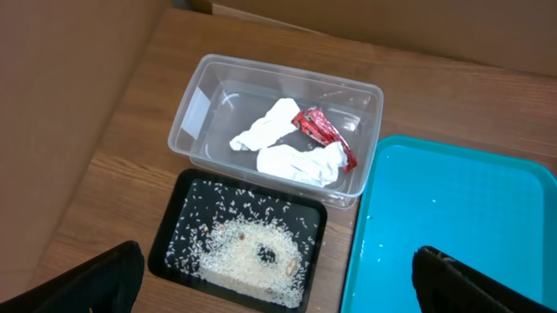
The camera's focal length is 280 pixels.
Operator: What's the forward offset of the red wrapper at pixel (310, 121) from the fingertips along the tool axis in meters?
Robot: 0.415
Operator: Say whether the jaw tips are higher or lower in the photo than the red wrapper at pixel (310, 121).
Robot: lower
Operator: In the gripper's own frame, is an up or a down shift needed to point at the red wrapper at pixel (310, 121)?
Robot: down
